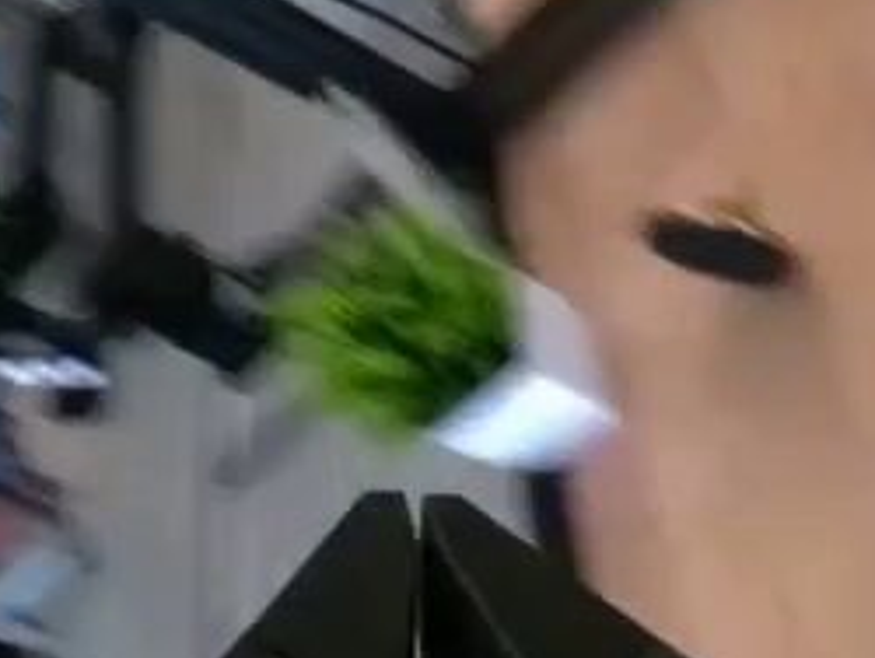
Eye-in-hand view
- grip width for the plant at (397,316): 3.7 inches
